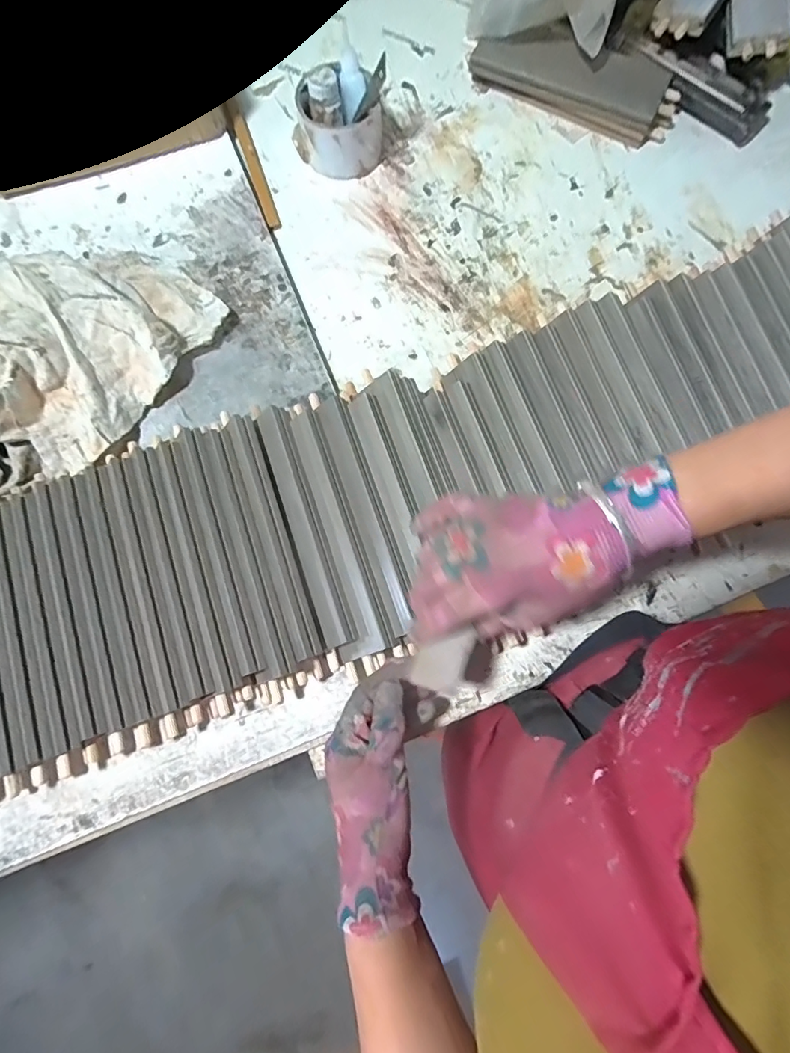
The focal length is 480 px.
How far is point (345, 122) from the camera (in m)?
0.468
